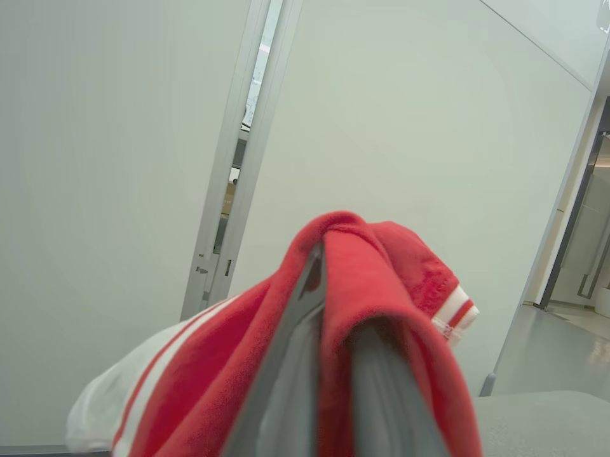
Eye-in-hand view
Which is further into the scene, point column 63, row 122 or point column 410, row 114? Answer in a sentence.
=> Of point column 63, row 122 and point column 410, row 114, the camera is farther from point column 410, row 114.
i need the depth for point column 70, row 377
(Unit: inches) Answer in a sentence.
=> By my estimate, point column 70, row 377 is 24 inches from the camera.
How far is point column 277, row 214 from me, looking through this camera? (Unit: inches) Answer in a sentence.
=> From where the picture was taken, point column 277, row 214 is about 26 inches away.
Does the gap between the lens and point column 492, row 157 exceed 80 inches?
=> No
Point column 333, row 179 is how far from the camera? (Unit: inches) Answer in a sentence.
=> Point column 333, row 179 appears at a camera distance of 27 inches.
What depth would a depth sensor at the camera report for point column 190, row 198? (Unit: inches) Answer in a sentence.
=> The estimated depth of point column 190, row 198 from the camera is 24 inches.
